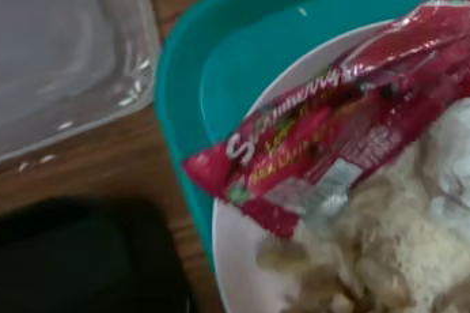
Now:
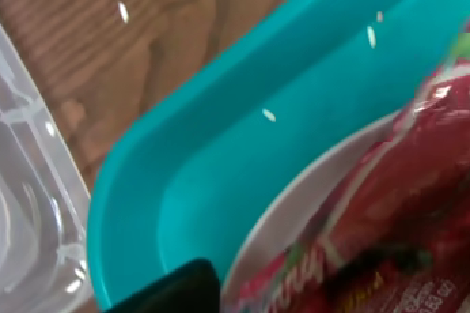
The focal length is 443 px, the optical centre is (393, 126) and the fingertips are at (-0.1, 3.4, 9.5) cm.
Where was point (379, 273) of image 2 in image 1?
[367, 94]
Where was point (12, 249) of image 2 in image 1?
[91, 63]
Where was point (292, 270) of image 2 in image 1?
[320, 77]
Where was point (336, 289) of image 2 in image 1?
[338, 102]
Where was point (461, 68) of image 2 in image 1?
[440, 1]
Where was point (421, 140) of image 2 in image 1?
[409, 32]
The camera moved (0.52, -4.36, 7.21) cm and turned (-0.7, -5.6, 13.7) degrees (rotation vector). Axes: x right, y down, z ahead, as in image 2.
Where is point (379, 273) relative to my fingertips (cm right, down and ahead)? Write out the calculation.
In image 1: (367, 94)
Lens distortion: small
Corrected for the turn = (367, 94) rotated by (0.7, 5.6, -13.7) degrees = (402, 91)
Disparity in y = 91 − 273 = -182 px
Pixels from centre = 91 − 126 = -35 px
Depth = (focal length × move down − pixels from centre × move ahead) ÷ disparity = (443 × (-4.36) − (-35) × 7.21) ÷ (-182) = (-1931.48 − (-252.35)) ÷ (-182) = -1679.13 ÷ (-182) = 9.2 cm
Right of the camera = (x − centre x) × depth ÷ focal length = (379 − 393) × 9.2 ÷ 443 = -0.3 cm
Down from the camera = (y − centre y) × depth ÷ focal length = (273 − 126) × 9.2 ÷ 443 = 3.1 cm
From the fingertips = (right, down, depth) − fingertips = (-0.3, 3.1, 9.2) − (-0.1, 3.4, 9.5) = (-0.2, -0.3, -0.3) cm
Would the fingertips close on that exact spot? yes
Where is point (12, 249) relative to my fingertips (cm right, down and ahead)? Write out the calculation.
In image 1: (91, 63)
Lens distortion: small
Corrected for the turn = (91, 63) rotated by (0.7, 5.6, -13.7) degrees = (144, 126)
Disparity in x = 144 − 12 = 132 px
Pixels from centre = 144 − 393 = -249 px
Depth = (focal length × move right − pixels from centre × move ahead) ÷ disparity = (443 × 0.52 − (-249) × 7.21) ÷ 132 = (230.36 − (-1795.29)) ÷ 132 = 2025.65 ÷ 132 = 15.3 cm
Right of the camera ≈ -13.3 cm
Down from the camera ≈ 4.3 cm
From the fingertips = (right, down, depth) − fingertips = (-13.3, 4.3, 15.3) − (-0.1, 3.4, 9.5) = (-13.2, 0.9, 5.8) cm
Would the fingertips close on that exact spot? no
